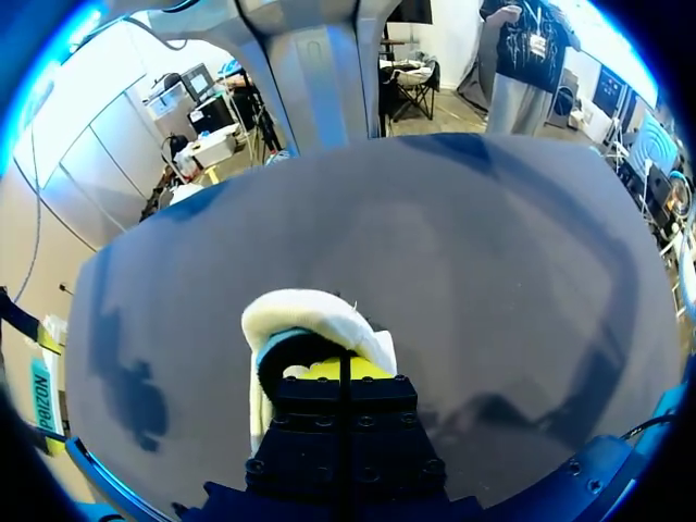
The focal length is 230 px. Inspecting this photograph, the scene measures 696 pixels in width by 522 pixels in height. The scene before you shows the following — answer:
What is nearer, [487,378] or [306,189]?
[487,378]

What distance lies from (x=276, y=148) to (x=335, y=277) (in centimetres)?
109.0

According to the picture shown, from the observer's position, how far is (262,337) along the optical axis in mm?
92

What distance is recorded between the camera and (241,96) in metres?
1.592

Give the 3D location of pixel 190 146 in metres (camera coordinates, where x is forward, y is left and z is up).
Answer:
(1.666, 1.545, 1.194)

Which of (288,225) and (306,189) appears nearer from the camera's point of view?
(288,225)

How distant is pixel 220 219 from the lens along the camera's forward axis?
287mm

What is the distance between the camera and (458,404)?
14.9cm

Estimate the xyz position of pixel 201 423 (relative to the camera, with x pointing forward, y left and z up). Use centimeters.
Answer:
(16.0, 15.0, -16.3)

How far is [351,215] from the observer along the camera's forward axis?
0.254 meters

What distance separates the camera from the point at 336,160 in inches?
12.12

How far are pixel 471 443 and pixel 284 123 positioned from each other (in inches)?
31.32

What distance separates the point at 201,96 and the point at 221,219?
2503 mm

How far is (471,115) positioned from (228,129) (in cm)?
240.3

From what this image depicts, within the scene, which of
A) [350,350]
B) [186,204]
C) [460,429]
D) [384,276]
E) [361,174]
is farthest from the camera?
[186,204]

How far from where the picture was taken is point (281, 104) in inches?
20.46

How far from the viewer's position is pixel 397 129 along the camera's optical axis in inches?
64.53

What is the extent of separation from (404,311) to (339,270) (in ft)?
0.240

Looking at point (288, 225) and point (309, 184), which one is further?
point (309, 184)

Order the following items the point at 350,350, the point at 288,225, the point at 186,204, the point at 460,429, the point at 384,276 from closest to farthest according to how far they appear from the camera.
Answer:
1. the point at 350,350
2. the point at 460,429
3. the point at 384,276
4. the point at 288,225
5. the point at 186,204

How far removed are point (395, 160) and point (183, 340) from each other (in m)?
0.359

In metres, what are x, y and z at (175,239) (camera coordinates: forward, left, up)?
(0.288, 0.269, 0.042)

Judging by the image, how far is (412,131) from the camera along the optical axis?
1.614 m
